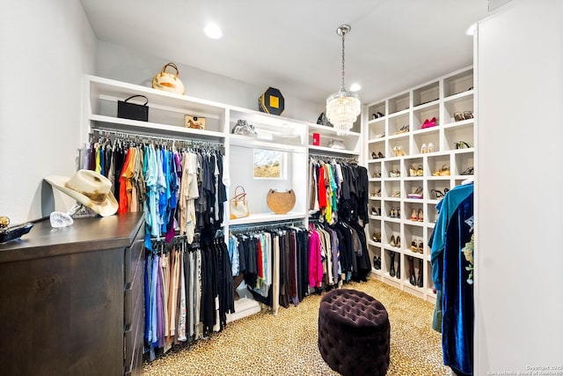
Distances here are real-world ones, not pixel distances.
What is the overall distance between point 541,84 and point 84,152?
8.68 ft

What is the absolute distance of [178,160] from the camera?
6.41 ft

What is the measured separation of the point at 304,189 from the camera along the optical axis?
112 inches

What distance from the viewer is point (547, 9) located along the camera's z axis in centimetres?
81

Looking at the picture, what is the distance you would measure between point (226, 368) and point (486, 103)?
7.72 ft

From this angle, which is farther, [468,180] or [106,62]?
[106,62]

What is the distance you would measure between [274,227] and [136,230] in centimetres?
198

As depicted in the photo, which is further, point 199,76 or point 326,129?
point 326,129

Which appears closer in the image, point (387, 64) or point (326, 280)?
point (387, 64)

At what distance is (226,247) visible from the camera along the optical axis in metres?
2.15

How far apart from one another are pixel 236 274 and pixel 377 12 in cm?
257

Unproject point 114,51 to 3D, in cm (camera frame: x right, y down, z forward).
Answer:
(-160, -130, 206)

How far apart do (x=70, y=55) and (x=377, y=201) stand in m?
3.72

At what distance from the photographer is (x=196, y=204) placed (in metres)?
2.01

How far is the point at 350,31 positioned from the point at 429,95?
183 cm

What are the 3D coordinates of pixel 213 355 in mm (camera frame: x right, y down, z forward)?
(-576, 1413, 1820)

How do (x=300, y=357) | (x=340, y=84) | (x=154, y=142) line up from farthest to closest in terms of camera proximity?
(x=340, y=84) → (x=154, y=142) → (x=300, y=357)

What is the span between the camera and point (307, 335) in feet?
6.73

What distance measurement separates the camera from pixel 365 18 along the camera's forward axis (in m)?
1.67

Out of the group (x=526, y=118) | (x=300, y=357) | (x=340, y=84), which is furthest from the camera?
(x=340, y=84)

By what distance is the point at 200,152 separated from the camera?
2131 mm

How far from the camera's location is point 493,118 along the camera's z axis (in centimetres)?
95

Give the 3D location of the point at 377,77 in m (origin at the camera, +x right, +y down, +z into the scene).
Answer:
(1.17, -1.35, 2.62)
